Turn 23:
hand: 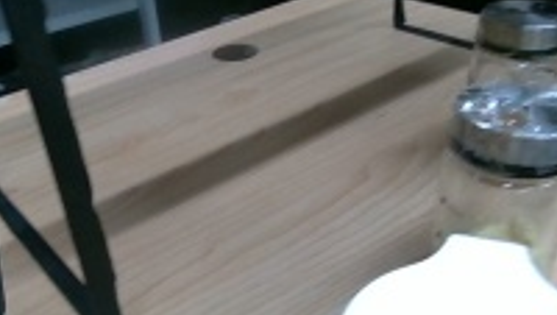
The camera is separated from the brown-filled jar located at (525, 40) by 364 millimeters.
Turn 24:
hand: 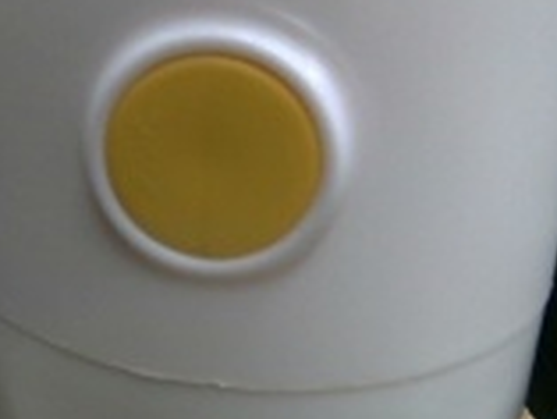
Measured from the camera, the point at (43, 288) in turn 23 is 336 millimeters away.
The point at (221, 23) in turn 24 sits 44 millimeters from the camera.
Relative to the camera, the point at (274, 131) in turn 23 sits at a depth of 484 millimeters.
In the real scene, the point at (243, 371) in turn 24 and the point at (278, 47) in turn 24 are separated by 22 millimeters, point to point.
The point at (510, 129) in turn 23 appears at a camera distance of 255 millimeters.
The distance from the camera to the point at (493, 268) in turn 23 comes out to 152 millimeters.
